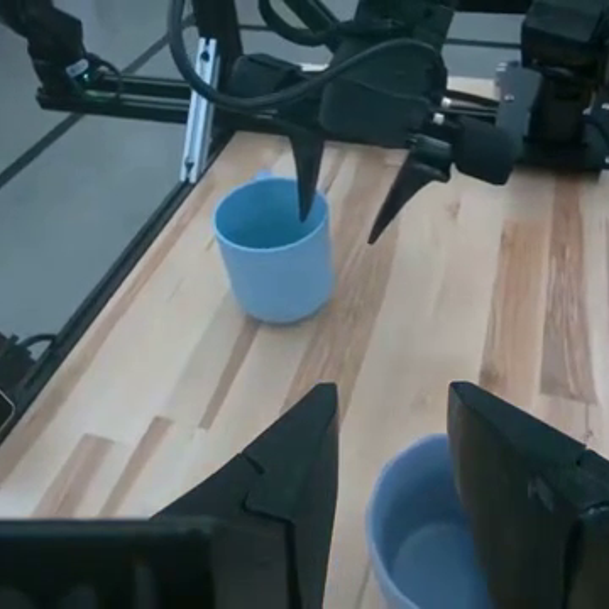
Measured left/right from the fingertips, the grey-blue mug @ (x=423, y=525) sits 3.8 centimeters to the right.
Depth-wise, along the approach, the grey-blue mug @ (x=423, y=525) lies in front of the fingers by 16.4 centimeters.
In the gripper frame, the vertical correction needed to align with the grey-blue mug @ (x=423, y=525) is 17.9 centimeters down.
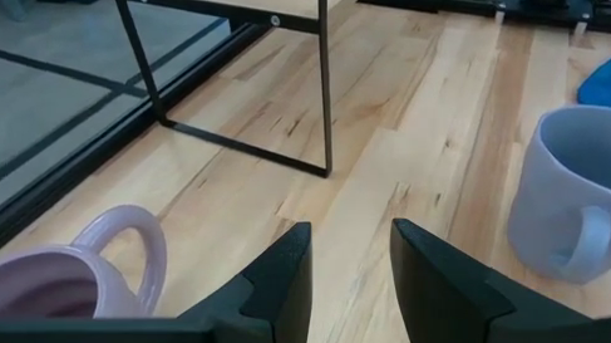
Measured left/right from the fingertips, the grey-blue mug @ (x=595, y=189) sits 14.5 centimeters to the right.
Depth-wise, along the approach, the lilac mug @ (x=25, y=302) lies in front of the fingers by 6.8 centimeters.
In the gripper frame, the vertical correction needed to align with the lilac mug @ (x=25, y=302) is 7.6 centimeters down.
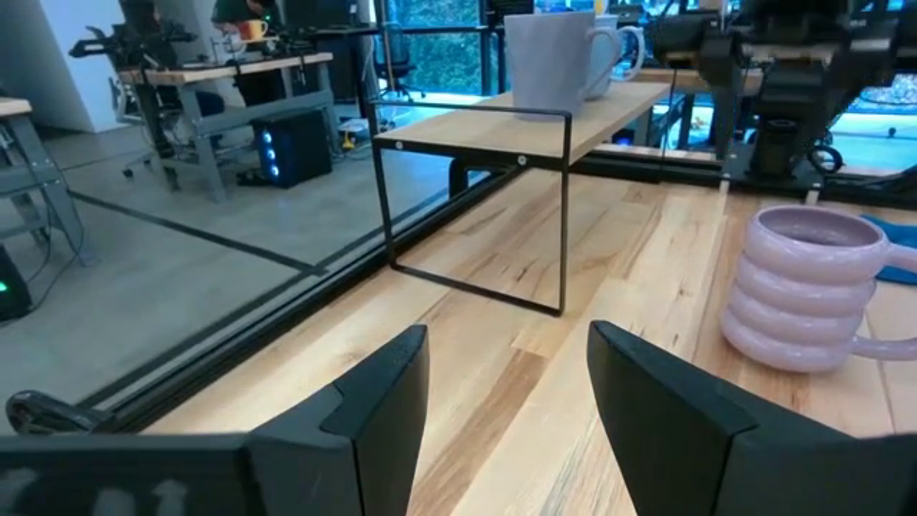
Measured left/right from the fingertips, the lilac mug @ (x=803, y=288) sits 21.8 centimeters to the right.
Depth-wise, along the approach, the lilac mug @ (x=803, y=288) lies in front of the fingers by 18.9 centimeters.
